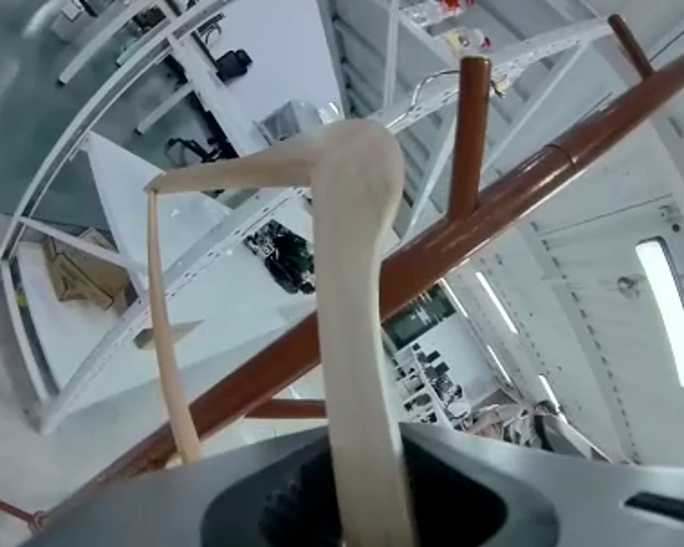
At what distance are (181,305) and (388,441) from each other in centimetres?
72.1

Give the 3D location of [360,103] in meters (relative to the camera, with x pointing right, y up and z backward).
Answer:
(0.070, 0.790, -1.170)

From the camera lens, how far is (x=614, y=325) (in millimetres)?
2200

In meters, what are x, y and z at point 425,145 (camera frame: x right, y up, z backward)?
(0.267, 0.431, -0.843)

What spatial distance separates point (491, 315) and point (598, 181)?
347.2 cm

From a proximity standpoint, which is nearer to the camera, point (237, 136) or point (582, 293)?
point (237, 136)

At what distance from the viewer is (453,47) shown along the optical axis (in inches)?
19.04

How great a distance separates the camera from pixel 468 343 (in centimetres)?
463.9

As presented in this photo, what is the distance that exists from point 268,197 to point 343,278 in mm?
384

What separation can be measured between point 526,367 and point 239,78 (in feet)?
23.413

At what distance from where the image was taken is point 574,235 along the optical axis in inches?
88.46

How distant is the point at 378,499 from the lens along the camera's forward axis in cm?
6.9

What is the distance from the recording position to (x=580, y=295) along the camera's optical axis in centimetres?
262.3

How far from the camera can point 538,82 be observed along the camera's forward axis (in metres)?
0.658

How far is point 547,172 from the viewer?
0.155 metres

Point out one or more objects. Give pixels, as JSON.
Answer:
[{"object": "strip light", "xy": [668, 311]}]

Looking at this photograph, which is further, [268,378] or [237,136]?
[237,136]

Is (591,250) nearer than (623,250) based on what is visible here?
No
